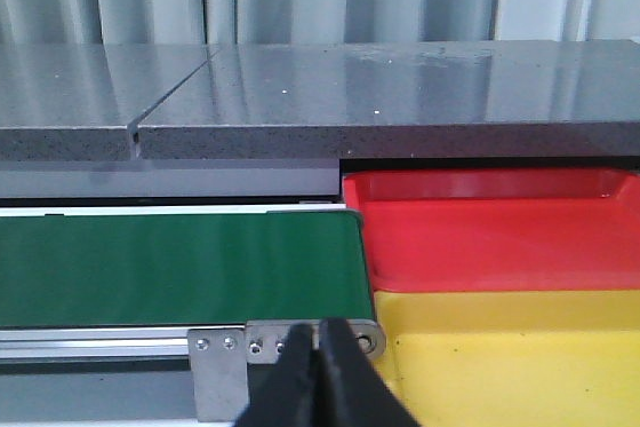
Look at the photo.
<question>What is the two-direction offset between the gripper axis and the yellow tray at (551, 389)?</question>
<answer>It's 14.9 cm to the right and 16.6 cm down in the gripper's frame.</answer>
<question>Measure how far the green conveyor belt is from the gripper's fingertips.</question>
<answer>Looks like 32.2 cm.</answer>
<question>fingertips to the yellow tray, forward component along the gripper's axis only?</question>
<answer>20.7 cm from the fingertips.</answer>
